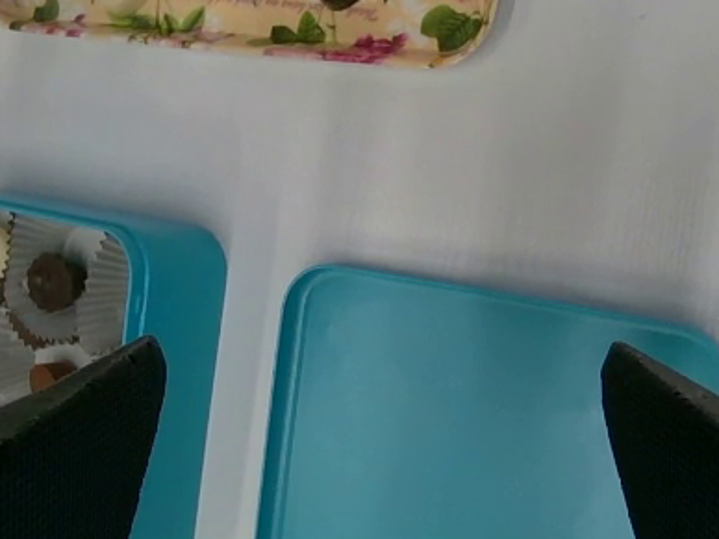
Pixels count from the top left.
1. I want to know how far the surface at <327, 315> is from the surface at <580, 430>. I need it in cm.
I get 11.9cm.
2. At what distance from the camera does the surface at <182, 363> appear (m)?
Approximately 0.333m.
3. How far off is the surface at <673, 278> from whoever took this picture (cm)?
It's roughly 25.7cm from the lens.
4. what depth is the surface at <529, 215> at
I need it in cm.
Approximately 28.2cm.
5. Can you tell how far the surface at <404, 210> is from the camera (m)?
0.307m from the camera.
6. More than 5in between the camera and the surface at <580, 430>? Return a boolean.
true
